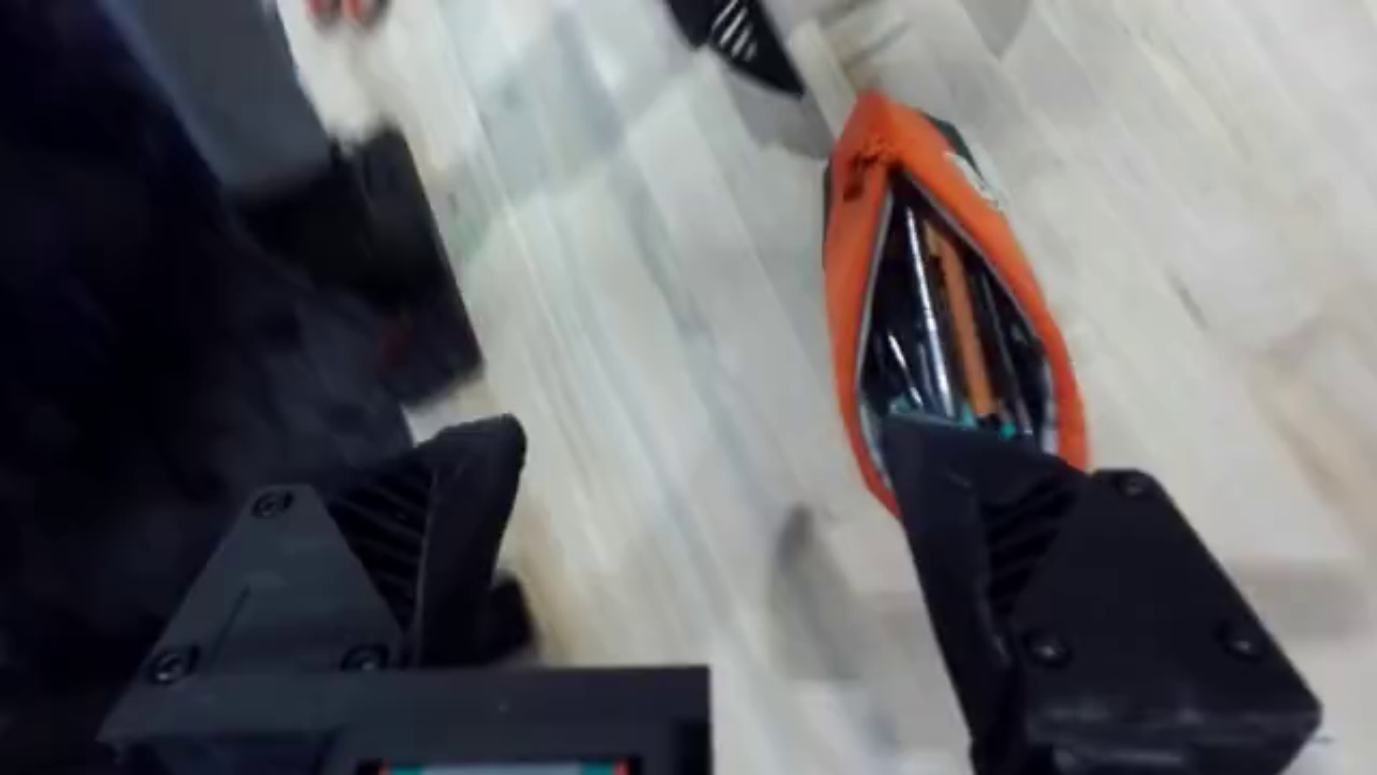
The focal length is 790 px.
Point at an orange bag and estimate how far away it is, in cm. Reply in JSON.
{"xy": [949, 347], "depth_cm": 39.2}
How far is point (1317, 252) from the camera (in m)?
0.37
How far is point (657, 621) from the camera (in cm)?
46.1
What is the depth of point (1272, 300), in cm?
37.6
